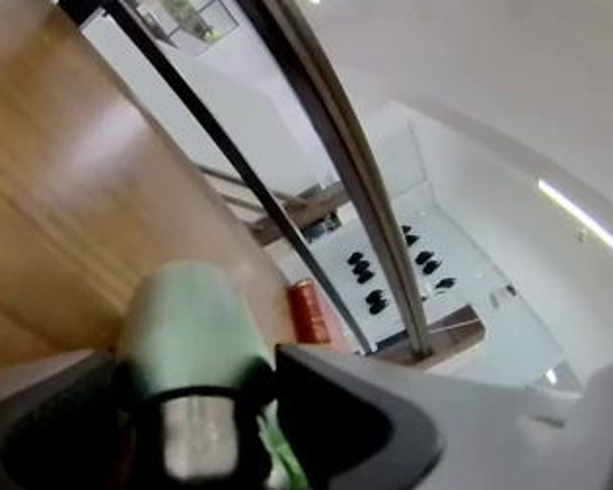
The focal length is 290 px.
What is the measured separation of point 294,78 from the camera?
483 mm

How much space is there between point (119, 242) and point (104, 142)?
0.372ft

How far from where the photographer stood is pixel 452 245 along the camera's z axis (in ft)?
12.75

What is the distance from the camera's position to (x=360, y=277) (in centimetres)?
409.5

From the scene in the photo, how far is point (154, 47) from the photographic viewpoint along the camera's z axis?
0.38 m

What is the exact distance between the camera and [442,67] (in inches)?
104.65

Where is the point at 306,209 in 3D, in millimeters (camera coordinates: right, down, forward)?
(6, -290, 2434)

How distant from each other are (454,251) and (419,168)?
114.1cm

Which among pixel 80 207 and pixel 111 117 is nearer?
pixel 80 207

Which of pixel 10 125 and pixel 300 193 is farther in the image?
pixel 300 193

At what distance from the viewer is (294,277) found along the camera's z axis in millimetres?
4208

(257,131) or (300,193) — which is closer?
(257,131)

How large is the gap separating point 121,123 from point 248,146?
1906 millimetres

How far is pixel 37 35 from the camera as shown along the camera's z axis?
0.532 feet

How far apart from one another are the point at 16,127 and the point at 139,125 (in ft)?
0.70

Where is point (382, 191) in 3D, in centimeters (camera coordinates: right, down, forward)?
(17.7, -11.9, 70.2)

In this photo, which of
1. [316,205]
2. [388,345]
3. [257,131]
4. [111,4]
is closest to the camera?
[111,4]

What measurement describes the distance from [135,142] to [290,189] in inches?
86.82

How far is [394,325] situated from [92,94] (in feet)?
12.12

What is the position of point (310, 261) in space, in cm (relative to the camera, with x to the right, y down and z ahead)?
(1.1, 4.4, 81.1)

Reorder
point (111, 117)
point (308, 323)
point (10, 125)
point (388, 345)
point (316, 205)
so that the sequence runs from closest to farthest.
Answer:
point (10, 125)
point (111, 117)
point (308, 323)
point (388, 345)
point (316, 205)

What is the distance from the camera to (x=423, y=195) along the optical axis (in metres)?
4.24

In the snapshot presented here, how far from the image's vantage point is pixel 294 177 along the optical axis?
2.41m
